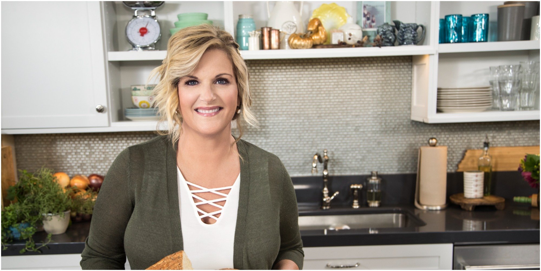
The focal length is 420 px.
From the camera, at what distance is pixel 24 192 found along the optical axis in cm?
209

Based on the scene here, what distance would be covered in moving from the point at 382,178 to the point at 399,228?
0.57 m

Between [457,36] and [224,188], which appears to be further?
[457,36]

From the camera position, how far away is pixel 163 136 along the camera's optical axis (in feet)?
4.40

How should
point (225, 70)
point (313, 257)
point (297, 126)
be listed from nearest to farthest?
point (225, 70) < point (313, 257) < point (297, 126)

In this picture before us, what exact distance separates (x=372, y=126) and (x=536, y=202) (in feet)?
3.24

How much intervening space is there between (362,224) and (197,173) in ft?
4.87

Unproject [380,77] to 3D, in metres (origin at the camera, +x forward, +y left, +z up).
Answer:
(2.53, -0.66, 0.35)

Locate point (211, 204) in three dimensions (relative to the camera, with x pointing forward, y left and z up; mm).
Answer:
(1253, 174, -204)

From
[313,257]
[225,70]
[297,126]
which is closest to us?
[225,70]

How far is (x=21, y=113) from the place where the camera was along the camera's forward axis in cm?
217

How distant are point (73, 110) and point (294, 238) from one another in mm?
1414

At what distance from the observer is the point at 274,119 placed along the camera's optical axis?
8.32ft

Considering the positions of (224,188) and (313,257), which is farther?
(313,257)

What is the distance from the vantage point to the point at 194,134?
1.25 metres

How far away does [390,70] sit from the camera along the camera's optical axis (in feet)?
8.27

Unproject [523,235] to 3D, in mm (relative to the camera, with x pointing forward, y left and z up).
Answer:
(1997, -1199, -473)

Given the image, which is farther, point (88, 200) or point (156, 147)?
point (88, 200)

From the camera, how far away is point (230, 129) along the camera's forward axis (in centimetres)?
132

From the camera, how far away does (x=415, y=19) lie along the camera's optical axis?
244cm

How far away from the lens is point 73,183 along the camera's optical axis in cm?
232

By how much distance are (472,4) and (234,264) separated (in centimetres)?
214

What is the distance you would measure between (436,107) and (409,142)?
0.30 meters
